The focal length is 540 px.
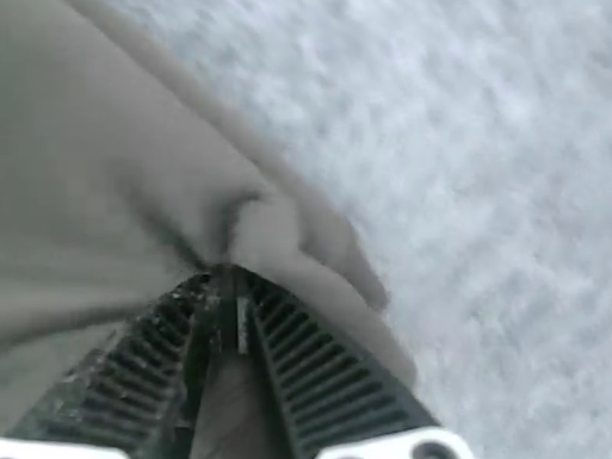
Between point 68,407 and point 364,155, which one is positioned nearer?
point 68,407

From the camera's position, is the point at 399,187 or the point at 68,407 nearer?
the point at 68,407

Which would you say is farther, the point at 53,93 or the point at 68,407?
the point at 53,93

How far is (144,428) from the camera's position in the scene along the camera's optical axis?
0.273ft

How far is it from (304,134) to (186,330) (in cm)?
5.1

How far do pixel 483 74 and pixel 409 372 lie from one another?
0.257ft

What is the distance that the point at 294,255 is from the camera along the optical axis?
12.9 centimetres

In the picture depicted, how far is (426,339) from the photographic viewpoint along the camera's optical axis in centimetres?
14.7

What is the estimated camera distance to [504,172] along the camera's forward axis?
13.3 cm

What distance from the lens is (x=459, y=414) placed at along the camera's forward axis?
0.514 ft

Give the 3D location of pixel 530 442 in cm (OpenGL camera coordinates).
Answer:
(6.4, -6.1, -16.4)

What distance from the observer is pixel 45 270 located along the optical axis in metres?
0.13

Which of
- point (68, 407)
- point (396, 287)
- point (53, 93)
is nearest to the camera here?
point (68, 407)

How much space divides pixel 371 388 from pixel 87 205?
7.6cm

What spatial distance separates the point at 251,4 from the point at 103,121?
0.04 meters

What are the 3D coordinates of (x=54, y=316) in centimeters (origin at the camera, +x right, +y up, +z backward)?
(-6.2, -2.1, -13.1)

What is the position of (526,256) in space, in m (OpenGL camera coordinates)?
(0.056, -0.007, -0.143)

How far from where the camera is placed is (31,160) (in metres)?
0.12

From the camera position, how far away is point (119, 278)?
0.430 feet

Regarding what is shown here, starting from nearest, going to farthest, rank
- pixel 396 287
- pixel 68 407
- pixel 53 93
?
pixel 68 407
pixel 53 93
pixel 396 287

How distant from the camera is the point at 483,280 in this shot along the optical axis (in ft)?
0.47

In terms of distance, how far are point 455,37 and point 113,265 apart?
95 millimetres

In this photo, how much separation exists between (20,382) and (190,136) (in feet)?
0.25
